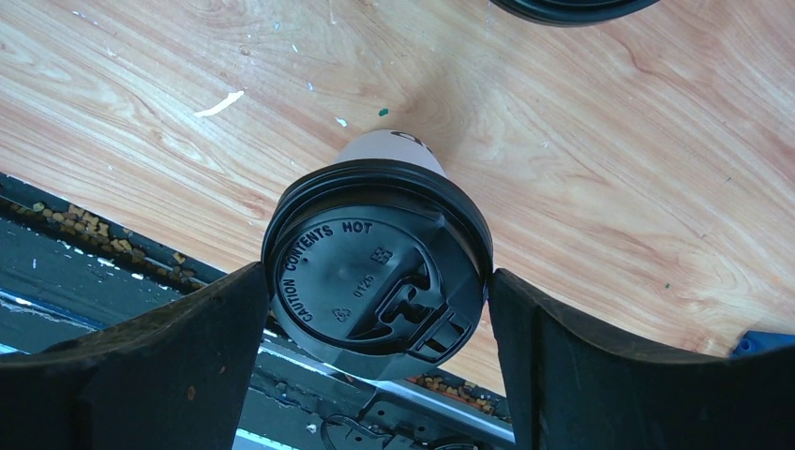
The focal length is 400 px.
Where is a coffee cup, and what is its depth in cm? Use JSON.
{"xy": [375, 272], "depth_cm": 13.7}
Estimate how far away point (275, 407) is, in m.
0.344
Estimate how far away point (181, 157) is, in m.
0.248
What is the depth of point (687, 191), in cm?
25.3
